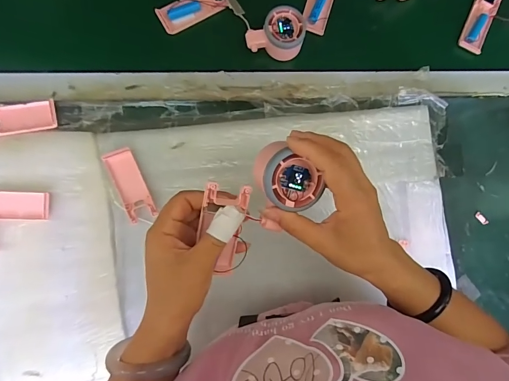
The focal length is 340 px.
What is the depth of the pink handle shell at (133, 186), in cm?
48.6
